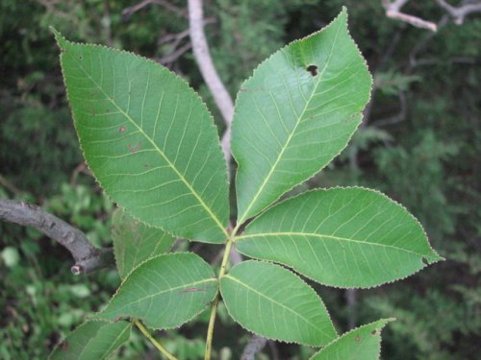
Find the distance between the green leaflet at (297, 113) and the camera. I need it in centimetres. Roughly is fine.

approx. 43 centimetres

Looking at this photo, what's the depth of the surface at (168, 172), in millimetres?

approx. 420 millimetres

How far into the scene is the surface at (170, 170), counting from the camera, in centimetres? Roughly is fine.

approx. 42 centimetres

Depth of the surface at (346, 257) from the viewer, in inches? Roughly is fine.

approx. 17 inches

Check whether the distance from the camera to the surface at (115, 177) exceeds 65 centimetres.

no

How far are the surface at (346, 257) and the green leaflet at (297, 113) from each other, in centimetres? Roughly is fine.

approx. 9 centimetres

